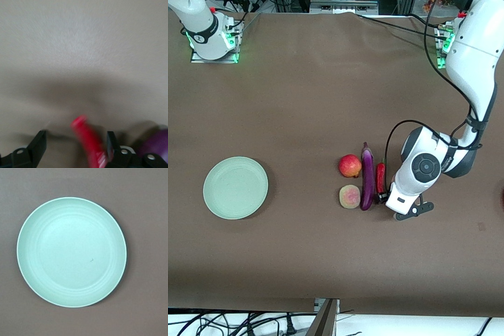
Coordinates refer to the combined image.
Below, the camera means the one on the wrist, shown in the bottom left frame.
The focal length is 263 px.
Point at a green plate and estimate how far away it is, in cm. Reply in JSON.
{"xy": [72, 252], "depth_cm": 55.5}
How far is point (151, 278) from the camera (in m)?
0.568
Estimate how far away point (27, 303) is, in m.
0.583
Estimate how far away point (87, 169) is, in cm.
53.4
